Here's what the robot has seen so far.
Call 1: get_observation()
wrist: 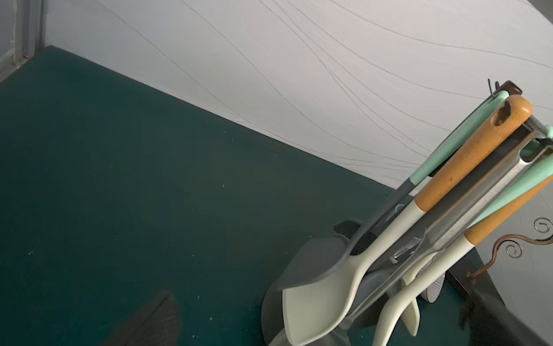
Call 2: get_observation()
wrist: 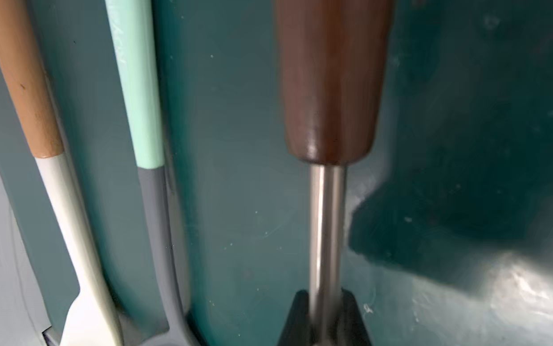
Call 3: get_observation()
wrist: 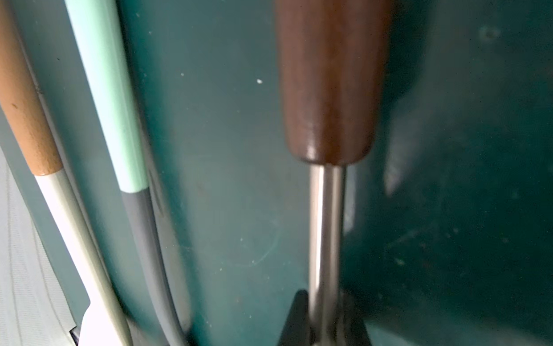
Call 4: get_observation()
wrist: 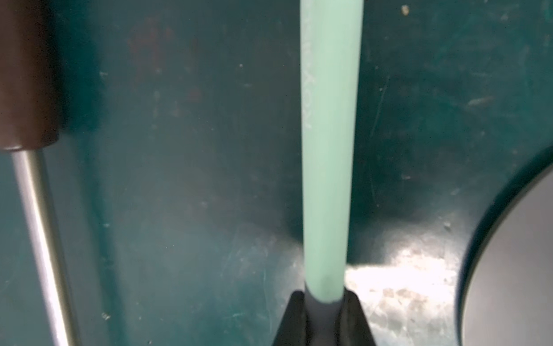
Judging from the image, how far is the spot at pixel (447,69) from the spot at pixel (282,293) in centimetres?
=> 9.1 centimeters
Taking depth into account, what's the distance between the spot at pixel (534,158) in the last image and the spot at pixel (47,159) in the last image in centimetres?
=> 16.8 centimeters
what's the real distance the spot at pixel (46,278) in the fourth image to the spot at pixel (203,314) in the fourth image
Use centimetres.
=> 5.7 centimeters
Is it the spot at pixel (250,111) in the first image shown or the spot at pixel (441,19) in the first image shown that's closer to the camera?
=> The spot at pixel (441,19) in the first image shown
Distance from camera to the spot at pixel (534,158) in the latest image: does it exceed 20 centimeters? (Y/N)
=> N
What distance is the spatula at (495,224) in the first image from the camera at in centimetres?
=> 25.6 centimeters
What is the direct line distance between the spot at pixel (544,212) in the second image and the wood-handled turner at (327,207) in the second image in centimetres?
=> 5.3 centimeters
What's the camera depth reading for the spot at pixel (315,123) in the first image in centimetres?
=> 69.4 centimeters
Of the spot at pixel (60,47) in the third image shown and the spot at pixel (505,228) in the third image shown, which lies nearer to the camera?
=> The spot at pixel (505,228) in the third image shown
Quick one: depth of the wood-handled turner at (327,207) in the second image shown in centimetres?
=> 6.9 centimeters
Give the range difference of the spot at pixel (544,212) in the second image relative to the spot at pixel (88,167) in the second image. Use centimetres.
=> -14.7 centimeters
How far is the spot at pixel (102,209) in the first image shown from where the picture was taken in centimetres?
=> 45.1 centimeters
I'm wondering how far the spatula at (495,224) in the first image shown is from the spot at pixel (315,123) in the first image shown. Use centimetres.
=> 47.9 centimeters
